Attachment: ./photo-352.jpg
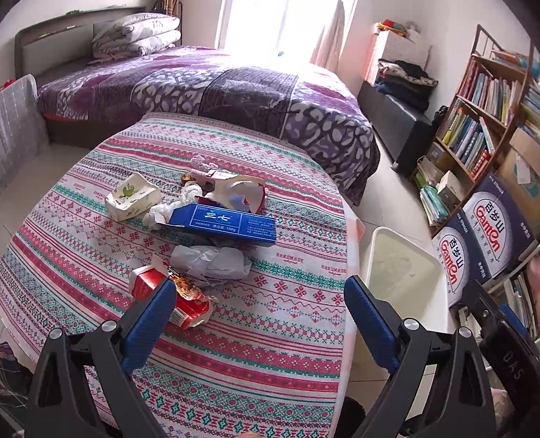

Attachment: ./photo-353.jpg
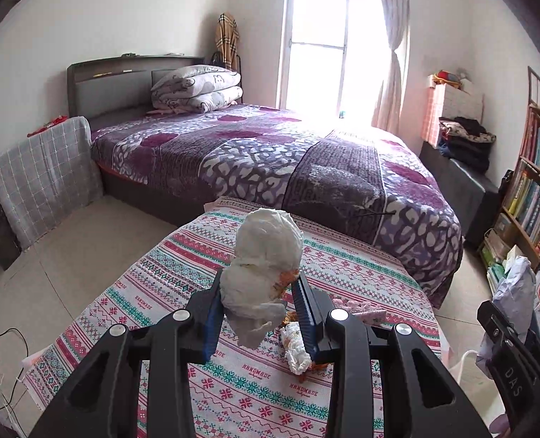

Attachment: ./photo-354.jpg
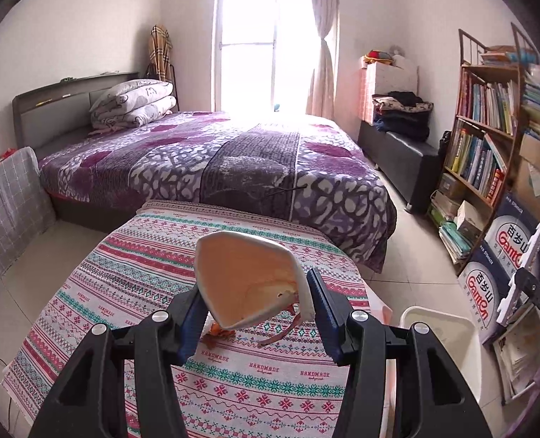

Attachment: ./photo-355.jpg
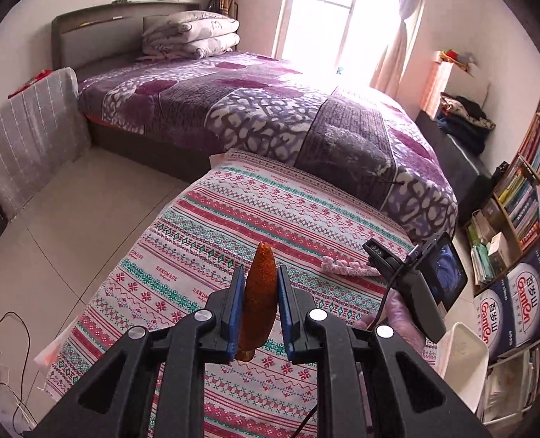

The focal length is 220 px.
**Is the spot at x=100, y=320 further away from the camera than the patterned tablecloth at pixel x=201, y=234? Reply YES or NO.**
NO.

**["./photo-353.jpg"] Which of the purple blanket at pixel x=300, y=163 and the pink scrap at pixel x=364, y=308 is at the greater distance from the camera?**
The purple blanket.

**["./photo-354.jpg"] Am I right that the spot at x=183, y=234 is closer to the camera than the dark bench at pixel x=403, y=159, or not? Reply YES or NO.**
YES.

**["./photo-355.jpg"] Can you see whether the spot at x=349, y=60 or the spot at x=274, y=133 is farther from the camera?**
The spot at x=349, y=60.

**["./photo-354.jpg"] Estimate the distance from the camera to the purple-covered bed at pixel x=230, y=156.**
65.4 cm.

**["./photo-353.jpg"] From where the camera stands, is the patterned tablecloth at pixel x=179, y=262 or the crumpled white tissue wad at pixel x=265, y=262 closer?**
The crumpled white tissue wad.

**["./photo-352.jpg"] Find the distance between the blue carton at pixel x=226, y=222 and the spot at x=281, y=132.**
43.0 cm.

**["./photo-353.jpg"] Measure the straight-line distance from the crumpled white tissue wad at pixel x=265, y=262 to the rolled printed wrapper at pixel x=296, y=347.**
20.9 cm.

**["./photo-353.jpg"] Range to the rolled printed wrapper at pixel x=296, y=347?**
24.3 cm.

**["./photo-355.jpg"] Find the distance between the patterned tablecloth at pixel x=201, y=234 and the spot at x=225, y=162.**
23.5 cm.

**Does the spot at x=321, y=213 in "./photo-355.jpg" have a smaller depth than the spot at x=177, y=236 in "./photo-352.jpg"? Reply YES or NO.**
NO.

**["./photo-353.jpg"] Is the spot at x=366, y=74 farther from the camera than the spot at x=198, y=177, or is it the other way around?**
The spot at x=366, y=74.

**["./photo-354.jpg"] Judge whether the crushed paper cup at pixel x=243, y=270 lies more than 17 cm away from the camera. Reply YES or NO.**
NO.

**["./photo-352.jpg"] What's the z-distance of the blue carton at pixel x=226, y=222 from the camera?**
25.5 cm.

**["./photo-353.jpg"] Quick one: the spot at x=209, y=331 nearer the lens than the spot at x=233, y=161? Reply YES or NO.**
YES.

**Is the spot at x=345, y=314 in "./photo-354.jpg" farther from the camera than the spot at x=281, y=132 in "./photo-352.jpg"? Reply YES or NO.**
NO.

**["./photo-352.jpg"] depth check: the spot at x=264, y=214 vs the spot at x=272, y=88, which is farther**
The spot at x=272, y=88.

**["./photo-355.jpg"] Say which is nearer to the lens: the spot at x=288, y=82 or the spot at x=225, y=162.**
The spot at x=225, y=162.

